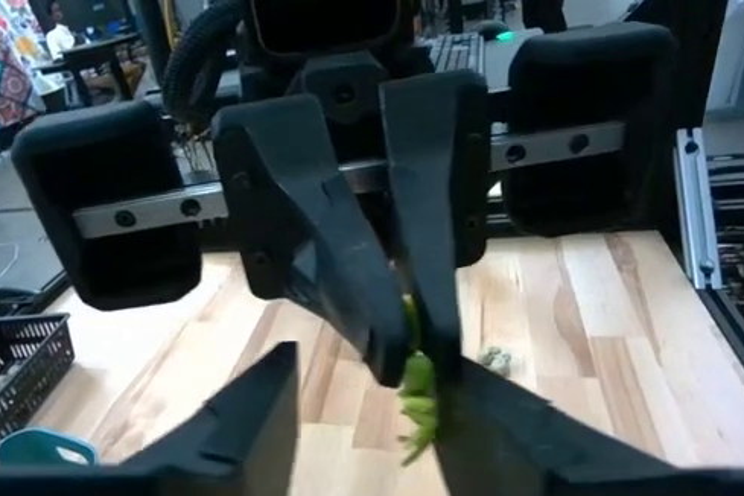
distance camera the lime green spider decoration at <419, 399>
[centimetres] Answer: 9.4 centimetres
What lateral offset do the fingertips have to make up to be aligned with the lime green spider decoration at <419, 399>? [centimetres] Answer: right 0.9 centimetres
